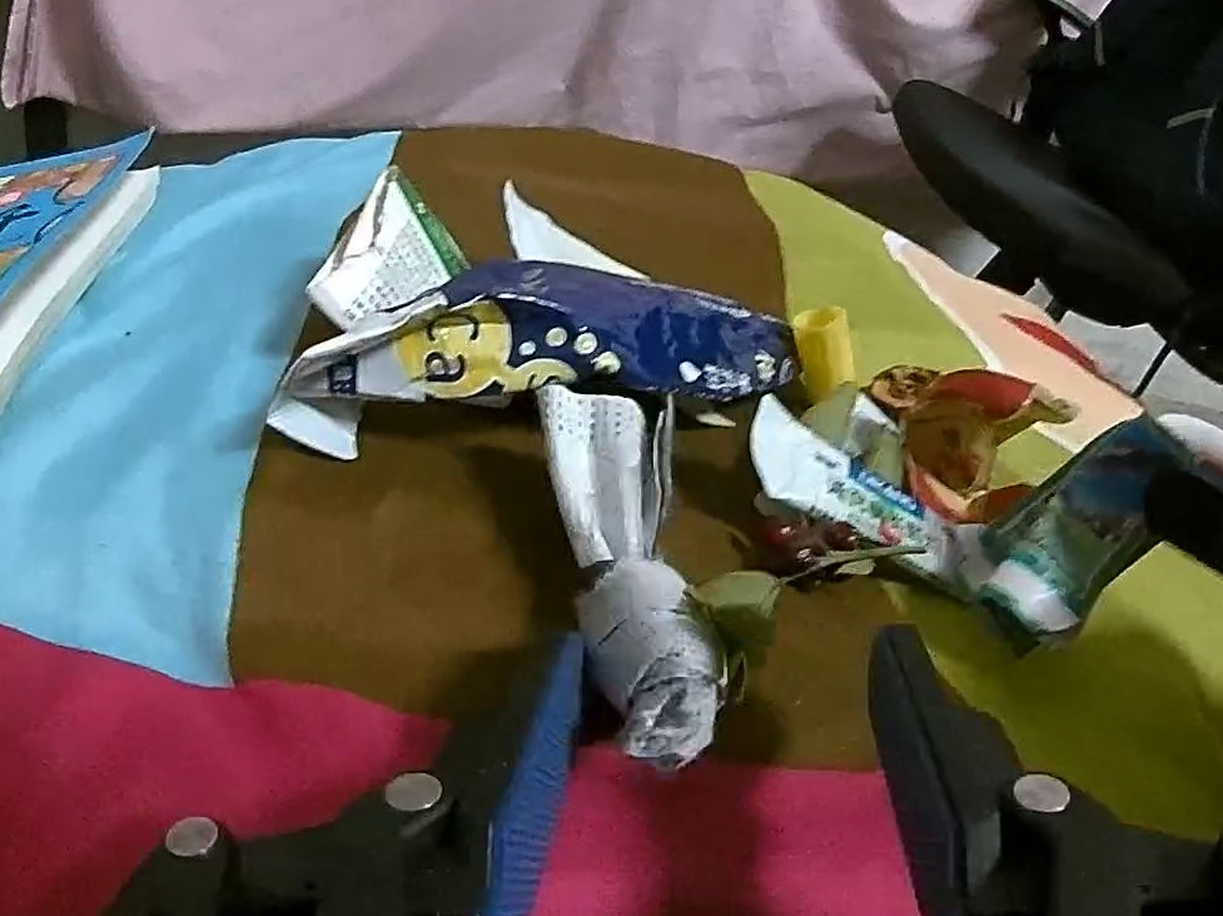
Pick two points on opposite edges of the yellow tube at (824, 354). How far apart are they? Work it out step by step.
True span ≈ 2.6 cm
Edges: (818, 309), (831, 394)
Span in the image = √((831 - 818)² + (394 - 309)²) = 86 px
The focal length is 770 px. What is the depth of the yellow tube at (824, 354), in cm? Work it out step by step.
Distance = focal length × true span / span in the image = 770 × 2.6 / 86 = 23.3 cm
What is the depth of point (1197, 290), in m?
0.67
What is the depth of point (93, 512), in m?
0.12
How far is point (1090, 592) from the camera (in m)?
0.17
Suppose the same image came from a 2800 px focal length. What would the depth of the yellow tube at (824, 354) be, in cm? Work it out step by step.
Distance = focal length × true span / span in the image = 2800 × 2.6 / 86 = 84.7 cm
